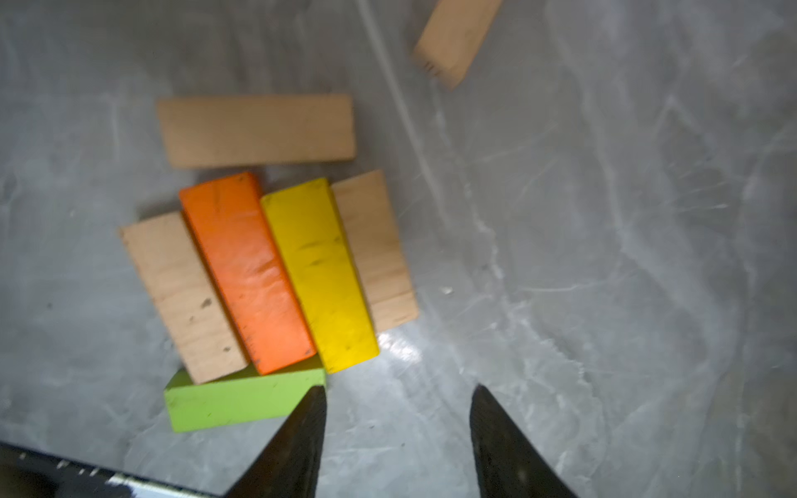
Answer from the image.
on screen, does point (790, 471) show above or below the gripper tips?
In the picture, point (790, 471) is below the gripper tips.
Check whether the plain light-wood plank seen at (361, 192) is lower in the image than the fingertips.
No.
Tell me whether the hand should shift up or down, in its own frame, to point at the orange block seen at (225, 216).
To aim directly at the orange block seen at (225, 216), the end effector must shift, in its own frame, up.
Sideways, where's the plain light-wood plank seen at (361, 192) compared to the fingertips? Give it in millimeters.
From here, 16 millimeters left.
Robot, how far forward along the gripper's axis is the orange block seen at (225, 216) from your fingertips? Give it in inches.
2.0 inches ahead.
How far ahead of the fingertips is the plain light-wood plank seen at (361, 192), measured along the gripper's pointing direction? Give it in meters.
The plain light-wood plank seen at (361, 192) is 0.064 meters ahead.
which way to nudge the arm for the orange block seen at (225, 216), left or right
Left!
